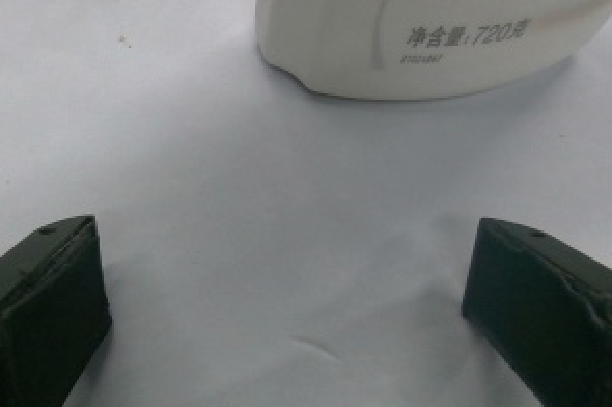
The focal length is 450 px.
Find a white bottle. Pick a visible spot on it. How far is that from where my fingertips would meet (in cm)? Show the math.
Where the fingertips would meet: at (297, 257), depth ≈ 11.2 cm
White bottle: at (366, 48), depth ≈ 10.9 cm
Forward = object depth - fingertip depth = 10.9 - 11.2 = -0.3 cm
Right of the fingertips ≈ 1.6 cm
Down from the fingertips ≈ -5.1 cm
Straight-line distance = sqrt(forward^2 + right^2 + down^2) = sqrt((-0.3)^2 + 1.6^2 + (-5.1)^2) = 5.4 cm
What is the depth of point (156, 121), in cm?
12.4
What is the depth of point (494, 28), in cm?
10.5
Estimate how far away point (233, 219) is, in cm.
11.2
